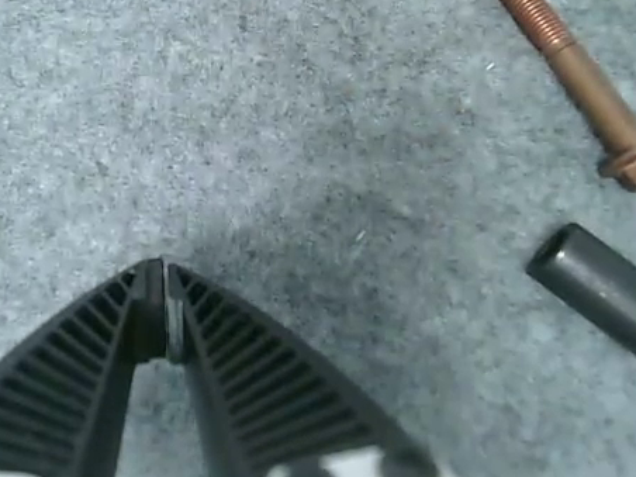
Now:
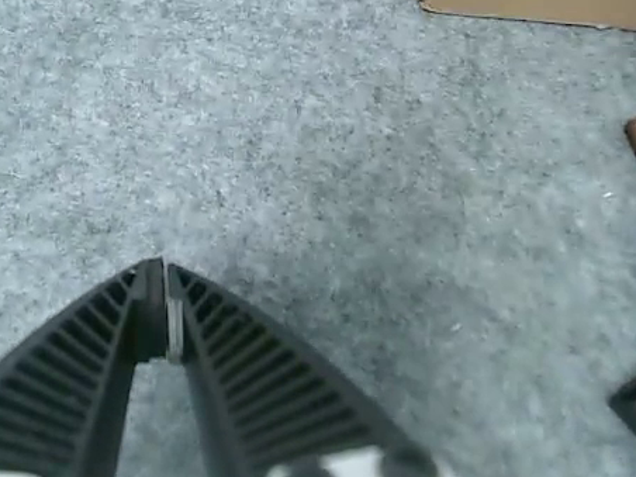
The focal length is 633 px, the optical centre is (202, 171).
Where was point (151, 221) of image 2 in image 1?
[37, 209]
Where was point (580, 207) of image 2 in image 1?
[465, 85]
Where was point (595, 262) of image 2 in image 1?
[491, 136]
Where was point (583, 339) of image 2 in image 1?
[490, 215]
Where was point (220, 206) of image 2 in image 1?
[103, 176]
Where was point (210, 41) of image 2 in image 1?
[62, 12]
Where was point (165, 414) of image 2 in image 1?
hidden
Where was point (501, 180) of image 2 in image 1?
[381, 79]
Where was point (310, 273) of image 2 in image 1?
[207, 220]
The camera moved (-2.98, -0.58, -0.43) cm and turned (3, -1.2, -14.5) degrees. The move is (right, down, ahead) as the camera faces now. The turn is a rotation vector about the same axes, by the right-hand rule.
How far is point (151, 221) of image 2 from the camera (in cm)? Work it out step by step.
Match in image 1: (37, 209)
Lens distortion: small
Corrected for the turn = (37, 209) rotated by (-3, 1.2, 14.5) degrees = (42, 201)
Disparity in x = 42 - 151 = -109 px
Pixels from centre = 42 - 202 = -160 px
Depth = (focal length × move right - pixels from centre × move ahead) / disparity = (633 × (-2.98) - (-160) × (-0.43)) / (-109) = (-1886.34 - 68.8) / (-109) = -1955.14 / (-109) = 17.9 cm
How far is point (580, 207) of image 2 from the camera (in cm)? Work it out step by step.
Match in image 1: (465, 85)
Lens distortion: small
Corrected for the turn = (465, 85) rotated by (-3, 1.2, 14.5) degrees = (489, 188)
Disparity in x = 489 - 580 = -91 px
Pixels from centre = 489 - 202 = 287 px
Depth = (focal length × move right - pixels from centre × move ahead) / disparity = (633 × (-2.98) - 287 × (-0.43)) / (-91) = (-1886.34 - (-123.41)) / (-91) = -1762.93 / (-91) = 19.4 cm
